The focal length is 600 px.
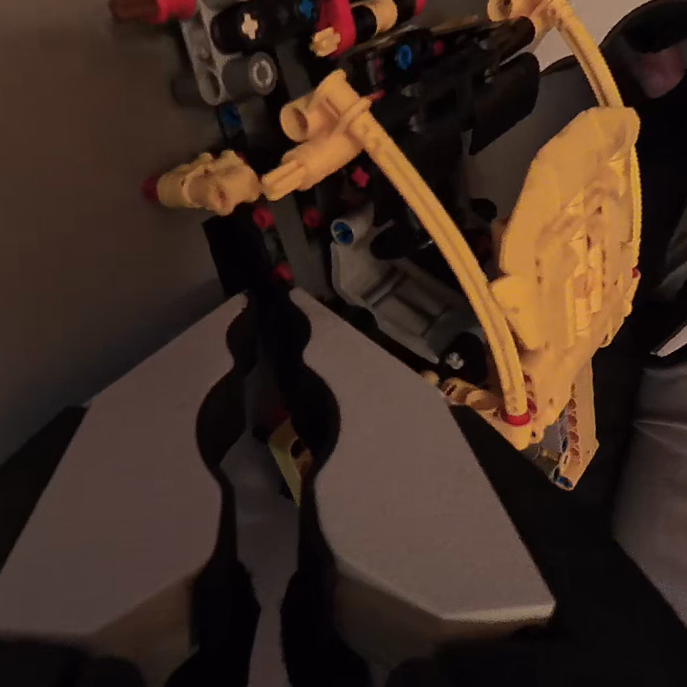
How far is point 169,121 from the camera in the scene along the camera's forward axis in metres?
0.13

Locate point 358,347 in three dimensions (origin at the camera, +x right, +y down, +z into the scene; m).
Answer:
(0.002, 0.001, 0.110)

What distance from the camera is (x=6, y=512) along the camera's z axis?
7.2cm

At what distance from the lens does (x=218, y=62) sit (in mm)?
116

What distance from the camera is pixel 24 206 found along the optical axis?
10.8 centimetres

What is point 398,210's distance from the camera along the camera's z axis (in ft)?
0.44

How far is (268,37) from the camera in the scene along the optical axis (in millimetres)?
116

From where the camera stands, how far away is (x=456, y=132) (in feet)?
0.45

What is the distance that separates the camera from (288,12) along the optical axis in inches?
4.59

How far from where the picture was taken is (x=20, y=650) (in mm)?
58
